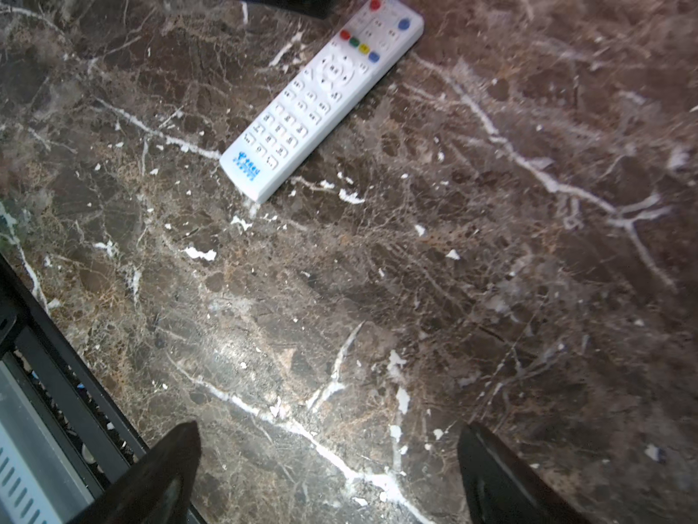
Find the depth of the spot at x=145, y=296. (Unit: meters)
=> 0.244 m
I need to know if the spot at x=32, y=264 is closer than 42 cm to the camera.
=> Yes
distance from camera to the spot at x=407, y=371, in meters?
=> 0.203 m
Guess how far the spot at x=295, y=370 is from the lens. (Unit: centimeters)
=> 21.4 cm
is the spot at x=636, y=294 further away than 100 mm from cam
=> Yes
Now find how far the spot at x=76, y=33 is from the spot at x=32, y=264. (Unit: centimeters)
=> 24.7 cm
